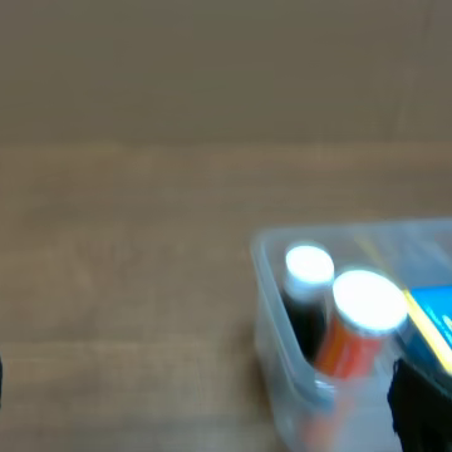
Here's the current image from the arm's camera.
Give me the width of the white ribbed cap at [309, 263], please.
1.1 inches
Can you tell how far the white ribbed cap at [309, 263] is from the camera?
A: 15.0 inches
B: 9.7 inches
B
